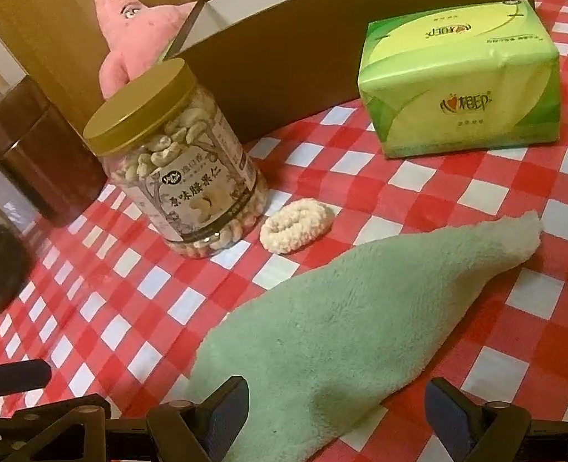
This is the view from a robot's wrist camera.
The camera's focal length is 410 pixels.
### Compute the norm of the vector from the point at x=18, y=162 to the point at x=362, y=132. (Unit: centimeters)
41.8 cm.

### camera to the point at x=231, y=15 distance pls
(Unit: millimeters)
540 mm.

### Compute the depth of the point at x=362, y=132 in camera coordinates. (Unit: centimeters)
35.0 cm.

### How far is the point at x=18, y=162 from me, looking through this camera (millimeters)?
449 mm.

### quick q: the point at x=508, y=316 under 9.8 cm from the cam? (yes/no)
No.

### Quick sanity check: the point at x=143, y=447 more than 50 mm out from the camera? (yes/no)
Yes.

